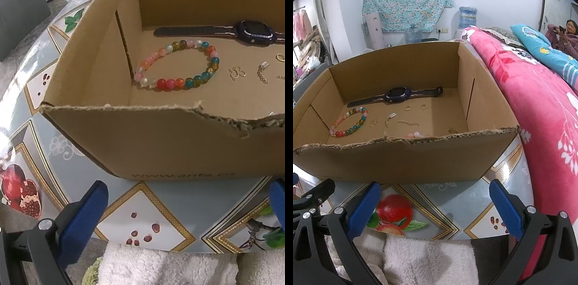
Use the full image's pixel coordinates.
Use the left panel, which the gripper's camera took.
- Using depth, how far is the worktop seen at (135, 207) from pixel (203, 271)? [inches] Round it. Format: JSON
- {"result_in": 4}
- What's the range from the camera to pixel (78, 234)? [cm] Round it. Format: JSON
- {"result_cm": 8}
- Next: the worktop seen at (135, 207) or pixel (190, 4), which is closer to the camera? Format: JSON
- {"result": "worktop seen at (135, 207)"}
